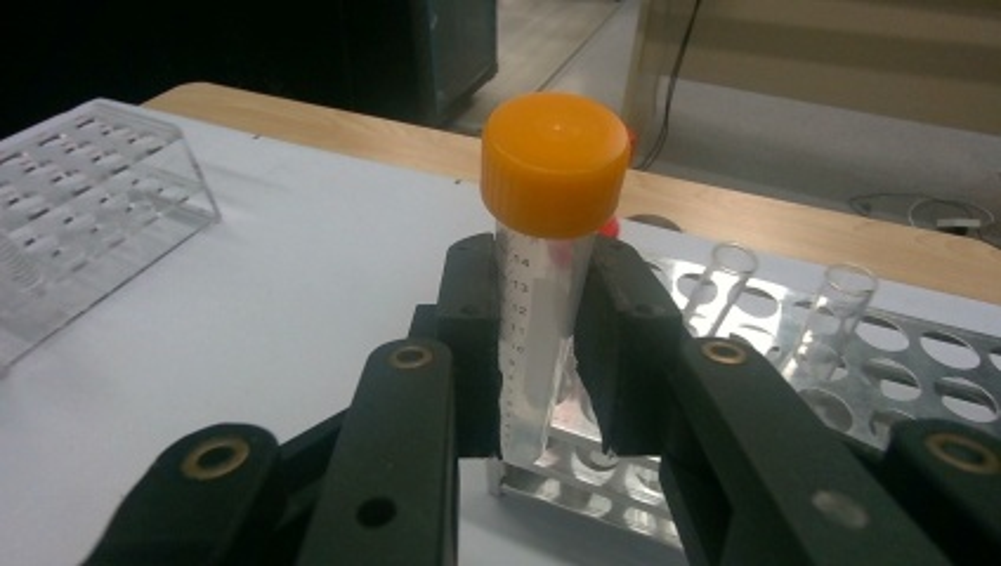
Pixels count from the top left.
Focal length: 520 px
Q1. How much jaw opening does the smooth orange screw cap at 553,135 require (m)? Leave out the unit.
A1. 0.019

